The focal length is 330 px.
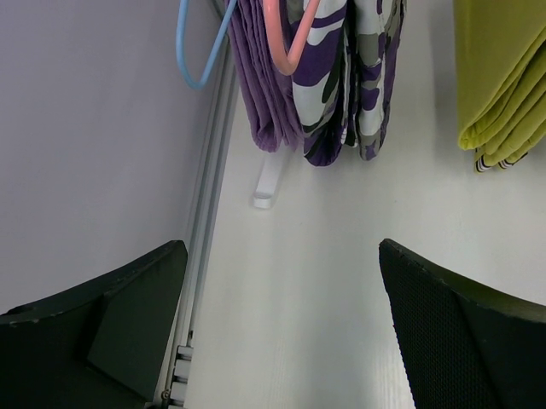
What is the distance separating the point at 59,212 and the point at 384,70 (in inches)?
13.62

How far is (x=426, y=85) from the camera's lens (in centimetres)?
51.0

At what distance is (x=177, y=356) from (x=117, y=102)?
14.13 inches

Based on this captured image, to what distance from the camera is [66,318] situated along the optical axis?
7.0cm

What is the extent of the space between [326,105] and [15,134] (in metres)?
0.272

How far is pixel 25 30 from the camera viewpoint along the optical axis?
294mm

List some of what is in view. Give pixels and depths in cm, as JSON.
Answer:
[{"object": "camouflage garment", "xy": [350, 77], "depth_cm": 30.2}]

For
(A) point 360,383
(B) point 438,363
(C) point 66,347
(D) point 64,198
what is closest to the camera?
(C) point 66,347

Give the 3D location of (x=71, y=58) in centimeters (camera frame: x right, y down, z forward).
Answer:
(-21.3, -15.2, 34.0)

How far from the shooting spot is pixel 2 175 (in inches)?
10.99

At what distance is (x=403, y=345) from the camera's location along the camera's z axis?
120mm

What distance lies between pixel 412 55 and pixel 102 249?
53.6 cm

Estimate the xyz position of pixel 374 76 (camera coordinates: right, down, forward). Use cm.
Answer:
(8.5, -11.2, 28.7)

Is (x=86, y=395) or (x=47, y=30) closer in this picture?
(x=86, y=395)

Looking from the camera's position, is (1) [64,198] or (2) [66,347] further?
(1) [64,198]

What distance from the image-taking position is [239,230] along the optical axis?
1.667ft

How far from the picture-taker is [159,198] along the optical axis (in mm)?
491

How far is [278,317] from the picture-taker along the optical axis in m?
0.452
